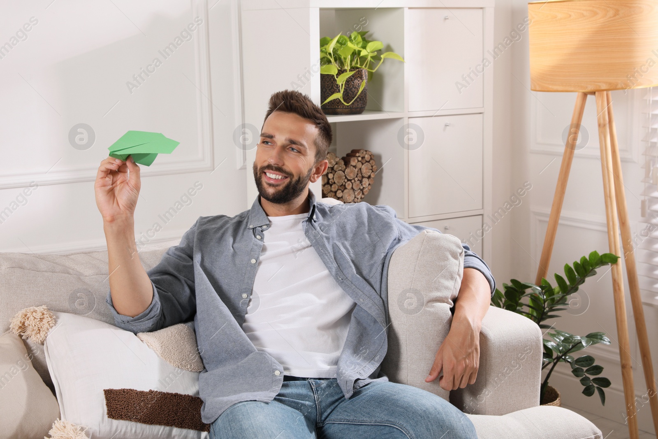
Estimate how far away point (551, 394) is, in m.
2.303
